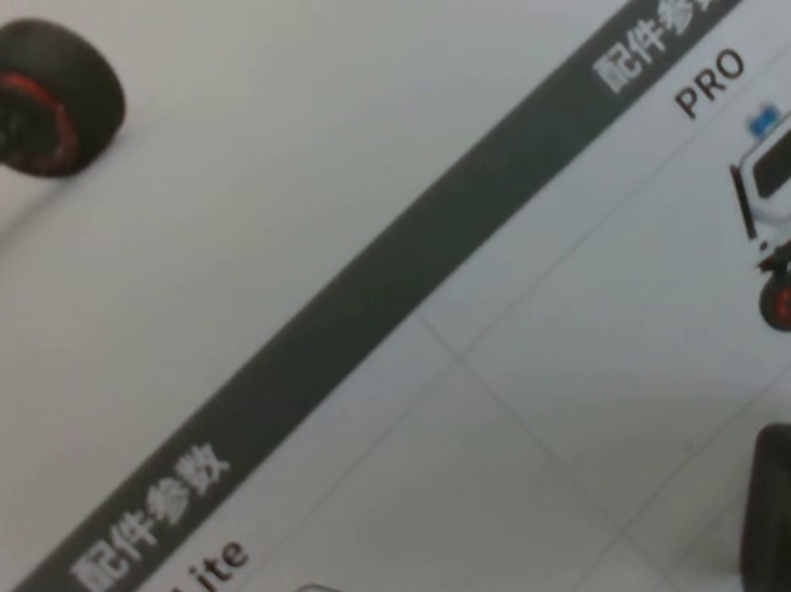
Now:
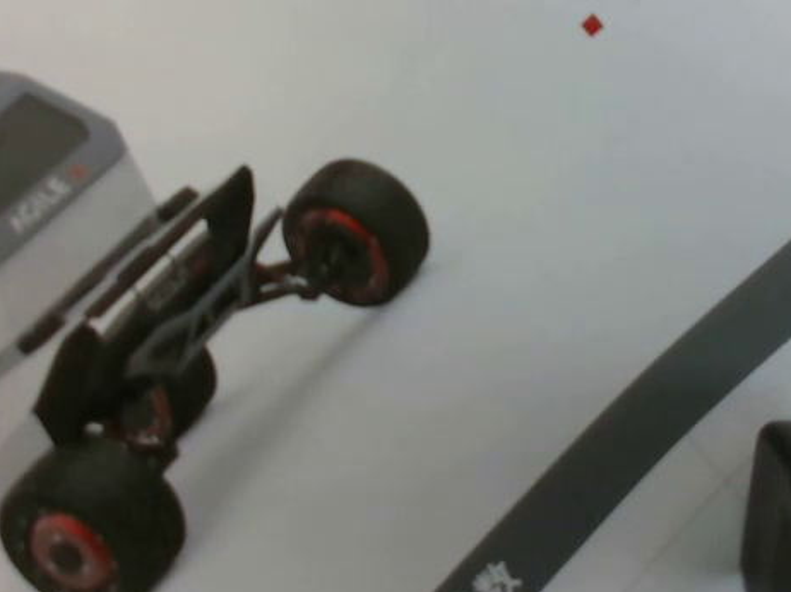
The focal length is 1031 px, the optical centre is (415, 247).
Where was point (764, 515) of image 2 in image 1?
on the gripper
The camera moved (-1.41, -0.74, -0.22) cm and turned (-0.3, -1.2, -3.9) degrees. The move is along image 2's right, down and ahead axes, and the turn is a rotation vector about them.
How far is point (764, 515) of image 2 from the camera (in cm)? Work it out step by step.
Match in image 1: it moves with the camera, so can't triangulate
Depth by eye ≈ 10.7 cm
